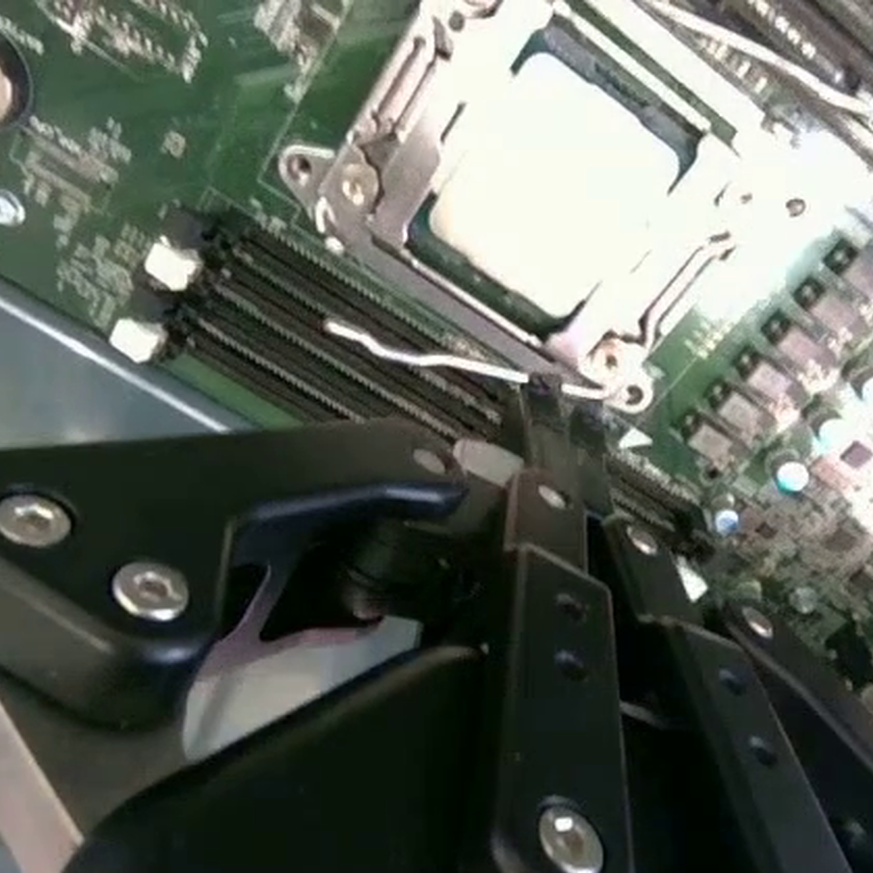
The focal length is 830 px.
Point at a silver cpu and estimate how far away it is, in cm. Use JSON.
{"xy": [539, 175], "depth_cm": 17.2}
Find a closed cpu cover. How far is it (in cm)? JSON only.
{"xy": [366, 175], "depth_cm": 17.5}
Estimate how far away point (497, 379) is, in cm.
20.2
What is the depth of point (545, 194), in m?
0.17
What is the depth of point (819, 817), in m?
0.08
